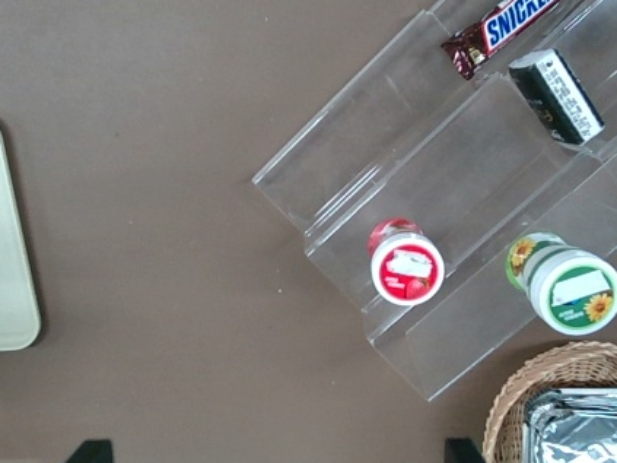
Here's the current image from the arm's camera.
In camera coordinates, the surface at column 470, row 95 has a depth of 55 cm.
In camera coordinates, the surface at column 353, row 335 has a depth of 62 cm.
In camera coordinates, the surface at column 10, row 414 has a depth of 67 cm.
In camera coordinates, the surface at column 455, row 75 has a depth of 56 cm.
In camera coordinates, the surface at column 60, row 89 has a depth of 58 cm.
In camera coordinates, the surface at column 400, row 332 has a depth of 60 cm.
